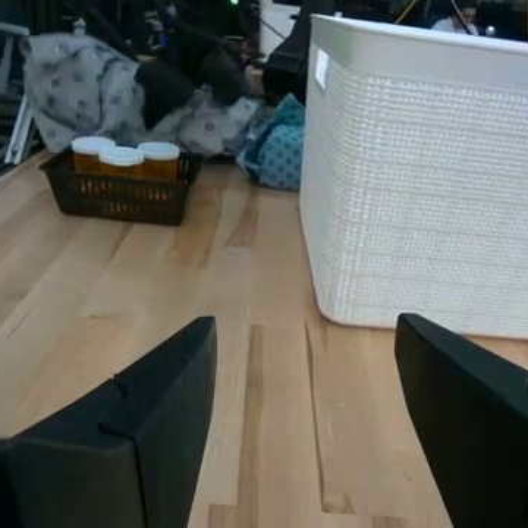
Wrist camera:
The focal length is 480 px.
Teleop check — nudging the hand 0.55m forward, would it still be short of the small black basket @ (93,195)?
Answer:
No
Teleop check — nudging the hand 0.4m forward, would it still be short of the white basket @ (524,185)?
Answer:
No
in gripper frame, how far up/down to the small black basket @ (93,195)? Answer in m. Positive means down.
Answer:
0.050
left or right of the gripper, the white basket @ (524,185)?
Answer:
right
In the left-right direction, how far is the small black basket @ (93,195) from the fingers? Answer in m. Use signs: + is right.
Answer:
-0.192
